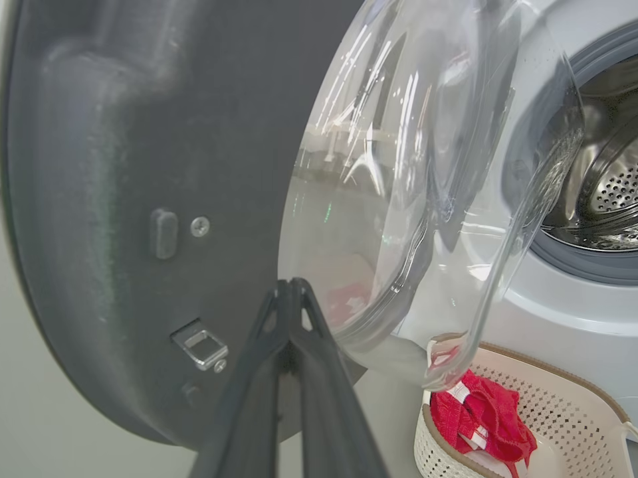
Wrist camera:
### Of point column 9, row 443 and point column 552, row 403, which is a longer way from the camera?
[A] point column 552, row 403
[B] point column 9, row 443
[A]

### closer one? point column 608, row 106 / point column 432, row 441
[A] point column 432, row 441
[B] point column 608, row 106
[A]

### 1000 millimeters — is point column 608, row 267 closer than that to the camera?
[A] No
[B] Yes
[B]

### Estimate depth: point column 621, row 178.
[A] 1901 millimeters
[B] 3285 millimeters
[C] 636 millimeters
[D] 1100 millimeters
[C]

### distance point column 608, row 267 and point column 552, row 403
[A] 116 millimeters
[B] 245 millimeters
[B]

### What's the depth of point column 589, row 461 in this frame?
[A] 498 millimeters
[B] 348 millimeters
[C] 712 millimeters
[D] 243 millimeters
[A]

### Estimate how far point column 432, row 441 lies from point column 589, row 461 in the physical scene.
[A] 275 millimeters
[B] 429 millimeters
[C] 669 millimeters
[A]

